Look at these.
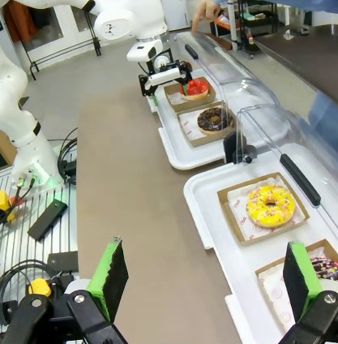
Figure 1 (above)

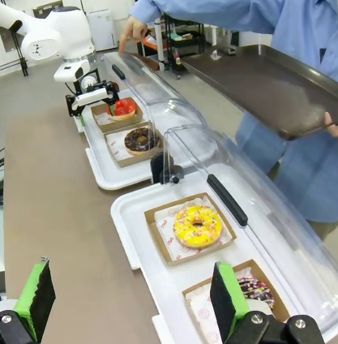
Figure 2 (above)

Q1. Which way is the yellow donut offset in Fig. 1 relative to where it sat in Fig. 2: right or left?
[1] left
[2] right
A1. 2

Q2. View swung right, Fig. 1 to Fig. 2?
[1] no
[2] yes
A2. 2

